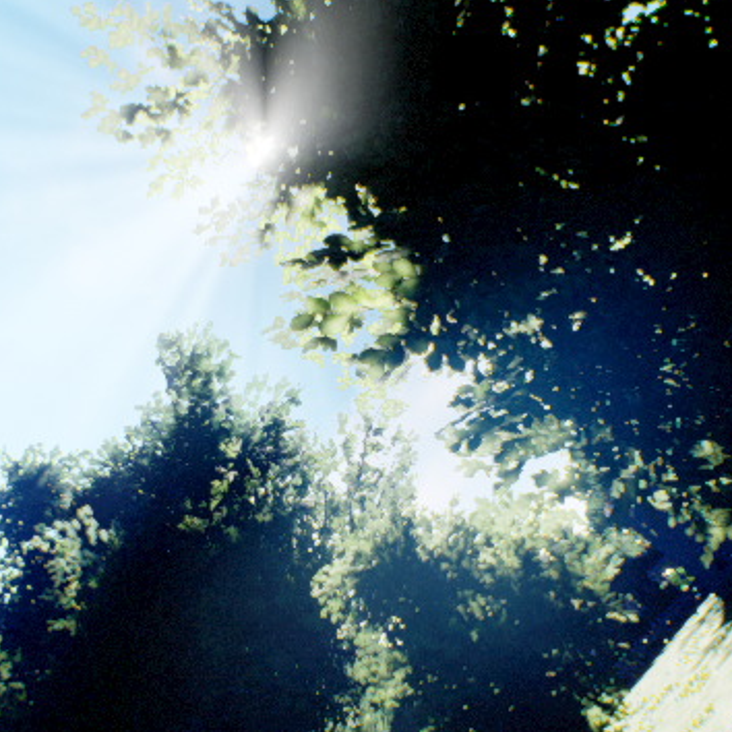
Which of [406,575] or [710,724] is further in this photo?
[710,724]

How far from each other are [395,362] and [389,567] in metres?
8.81

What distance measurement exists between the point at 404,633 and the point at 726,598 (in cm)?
3151

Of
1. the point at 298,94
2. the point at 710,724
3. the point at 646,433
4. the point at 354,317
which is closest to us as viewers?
the point at 646,433

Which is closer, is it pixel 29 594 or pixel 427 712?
pixel 427 712

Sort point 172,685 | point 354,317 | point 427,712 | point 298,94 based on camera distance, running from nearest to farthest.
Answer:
1. point 298,94
2. point 354,317
3. point 427,712
4. point 172,685

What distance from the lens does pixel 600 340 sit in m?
3.39

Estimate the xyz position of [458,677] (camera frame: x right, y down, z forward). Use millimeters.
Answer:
(1472, 5088, 10563)

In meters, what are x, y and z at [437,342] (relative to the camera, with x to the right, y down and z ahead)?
(0.38, -0.12, 3.70)

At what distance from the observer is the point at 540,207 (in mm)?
3781

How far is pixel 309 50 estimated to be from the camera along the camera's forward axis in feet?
14.9

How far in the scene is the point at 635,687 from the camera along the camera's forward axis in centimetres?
3706

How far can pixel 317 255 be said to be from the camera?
135 inches

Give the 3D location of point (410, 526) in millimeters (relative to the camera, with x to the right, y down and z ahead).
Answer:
(769, 2924, 11853)

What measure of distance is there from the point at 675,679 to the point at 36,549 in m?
34.6

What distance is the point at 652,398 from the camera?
14.1 ft

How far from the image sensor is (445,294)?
3.83m

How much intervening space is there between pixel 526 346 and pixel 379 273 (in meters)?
1.14

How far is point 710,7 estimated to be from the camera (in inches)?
136

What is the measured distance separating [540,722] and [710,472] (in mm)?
8976

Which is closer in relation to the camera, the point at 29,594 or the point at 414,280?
the point at 414,280

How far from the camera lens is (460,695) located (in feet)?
34.1

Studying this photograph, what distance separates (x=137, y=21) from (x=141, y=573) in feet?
87.0
